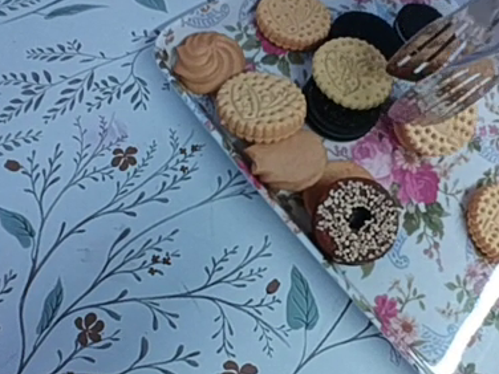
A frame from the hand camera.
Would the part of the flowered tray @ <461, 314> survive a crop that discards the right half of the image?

No.

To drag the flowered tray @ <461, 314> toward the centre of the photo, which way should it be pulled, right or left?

Left.

